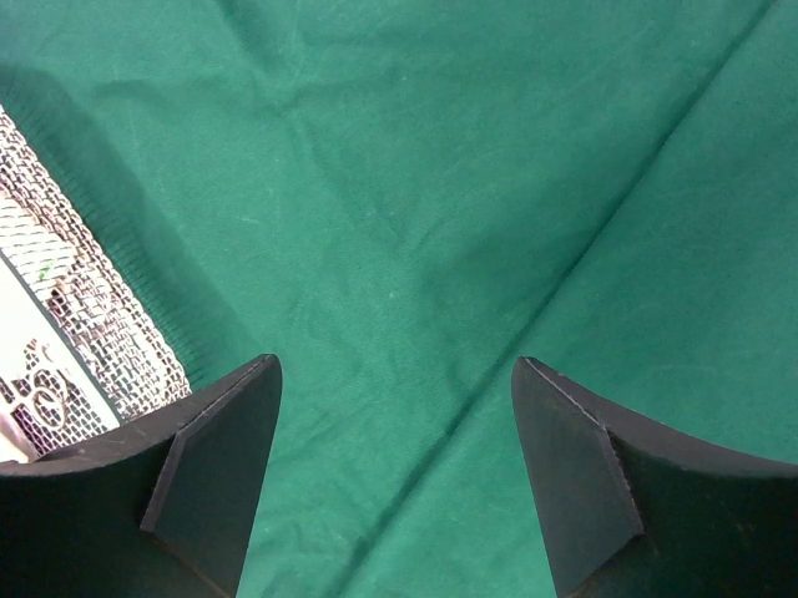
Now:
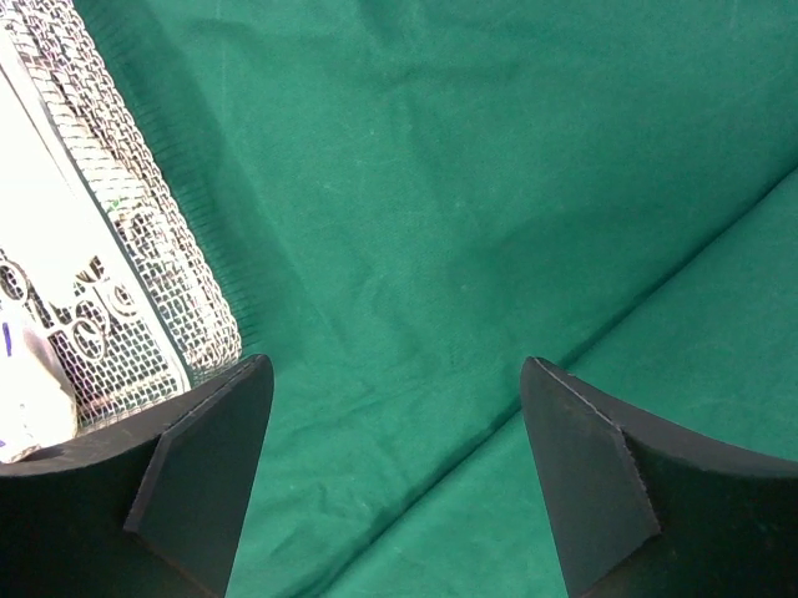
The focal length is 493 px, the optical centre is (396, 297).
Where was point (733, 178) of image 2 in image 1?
[628, 138]
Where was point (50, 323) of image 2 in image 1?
[12, 398]
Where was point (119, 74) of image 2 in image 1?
[41, 148]
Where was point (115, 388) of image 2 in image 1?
hidden
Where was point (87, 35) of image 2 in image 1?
[7, 117]
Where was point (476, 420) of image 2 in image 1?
[433, 429]
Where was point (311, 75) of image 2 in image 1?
[211, 116]
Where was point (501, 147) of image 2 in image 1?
[399, 150]
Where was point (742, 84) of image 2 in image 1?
[613, 46]
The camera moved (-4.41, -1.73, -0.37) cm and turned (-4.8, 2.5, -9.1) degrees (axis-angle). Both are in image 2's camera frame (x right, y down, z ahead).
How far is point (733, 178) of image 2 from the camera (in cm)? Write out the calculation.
Same point in image 1: (628, 138)
Lens distortion: small
Without the rotation = (628, 138) rotated by (4.8, -2.5, 9.1) degrees = (634, 133)
Parallax in x = 634 - 733 = -99 px
Pixels from centre = 634 - 396 = 238 px
Depth = (focal length * move right - pixels from centre * move ahead) / parallax = (493 * (-4.41) - 238 * (-0.37)) / (-99) = (-2174.13 - (-88.06)) / (-99) = -2086.07 / (-99) = 21.1 cm
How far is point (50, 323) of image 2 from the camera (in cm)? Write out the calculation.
Same point in image 1: (12, 398)
Lens distortion: small
Without the rotation = (12, 398) rotated by (4.8, -2.5, 9.1) degrees = (-29, 294)
Parallax in x = -29 - 50 = -79 px
Pixels from centre = -29 - 396 = -425 px
Depth = (focal length * move right - pixels from centre * move ahead) / parallax = (493 * (-4.41) - (-425) * (-0.37)) / (-79) = (-2174.13 - 157.25) / (-79) = -2331.38 / (-79) = 29.5 cm
